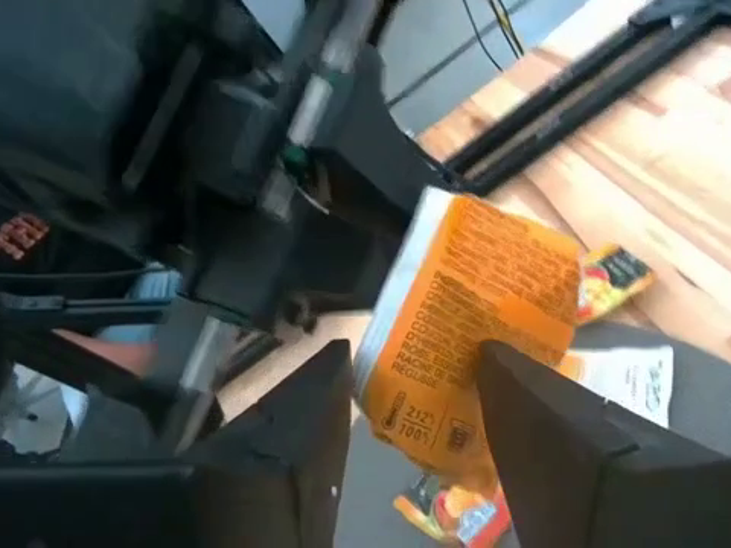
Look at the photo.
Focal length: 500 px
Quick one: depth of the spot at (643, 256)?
38.0 cm

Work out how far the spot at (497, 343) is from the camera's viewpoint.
10.2 cm

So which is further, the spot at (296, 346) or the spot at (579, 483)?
the spot at (296, 346)

